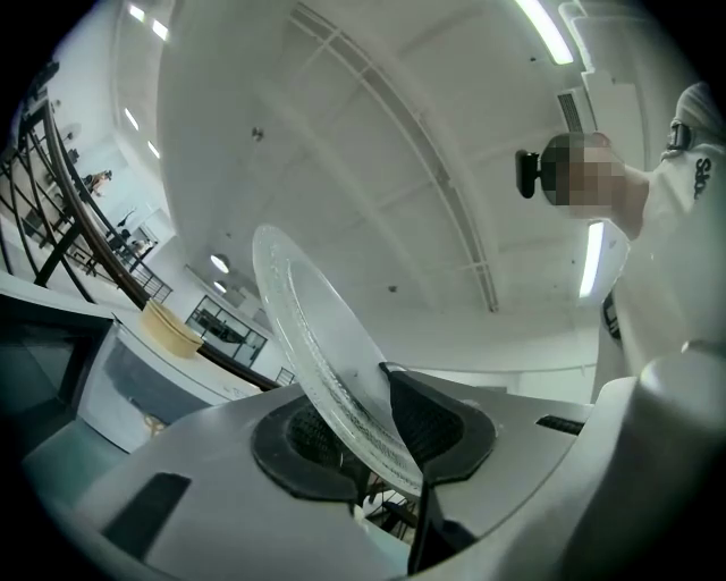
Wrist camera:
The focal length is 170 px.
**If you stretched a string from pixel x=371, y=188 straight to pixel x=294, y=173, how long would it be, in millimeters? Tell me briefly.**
The distance separating pixel x=371, y=188 and pixel x=294, y=173 is roughly 1334 millimeters.

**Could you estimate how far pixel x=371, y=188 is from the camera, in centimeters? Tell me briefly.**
Pixel x=371, y=188 sits 231.5 centimeters from the camera.

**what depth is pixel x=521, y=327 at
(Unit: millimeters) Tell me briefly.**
Along the camera's viewing axis, pixel x=521, y=327 is 2532 millimeters out.

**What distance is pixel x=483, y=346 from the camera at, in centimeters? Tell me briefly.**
The distance from the camera to pixel x=483, y=346 is 281.1 centimeters.

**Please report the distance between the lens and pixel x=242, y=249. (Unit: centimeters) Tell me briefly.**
Pixel x=242, y=249 sits 399.3 centimeters from the camera.

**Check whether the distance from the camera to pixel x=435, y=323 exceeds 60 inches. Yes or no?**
yes

